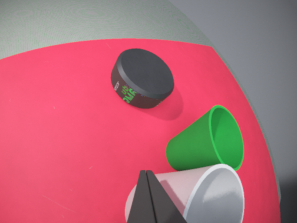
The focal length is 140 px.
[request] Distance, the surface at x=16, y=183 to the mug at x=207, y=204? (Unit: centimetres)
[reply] Approx. 20.0 centimetres.
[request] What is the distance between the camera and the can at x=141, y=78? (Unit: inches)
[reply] Approx. 6.3 inches.
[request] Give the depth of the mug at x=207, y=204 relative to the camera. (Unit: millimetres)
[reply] Approx. 126 millimetres.
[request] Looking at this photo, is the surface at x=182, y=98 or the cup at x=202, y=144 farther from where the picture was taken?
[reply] The surface at x=182, y=98.
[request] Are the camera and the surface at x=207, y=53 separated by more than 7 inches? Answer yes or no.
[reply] Yes.
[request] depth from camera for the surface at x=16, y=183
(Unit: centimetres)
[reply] Approx. 7.7 centimetres.
